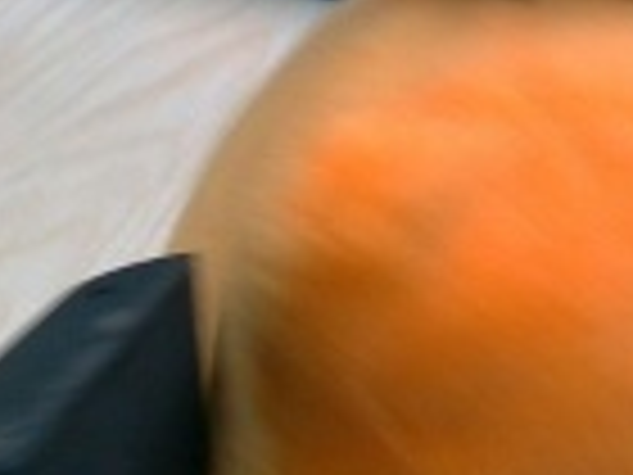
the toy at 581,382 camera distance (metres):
0.071
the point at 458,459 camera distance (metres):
0.075
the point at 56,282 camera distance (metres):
0.226
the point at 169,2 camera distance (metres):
0.317
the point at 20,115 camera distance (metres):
0.273
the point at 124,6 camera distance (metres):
0.315
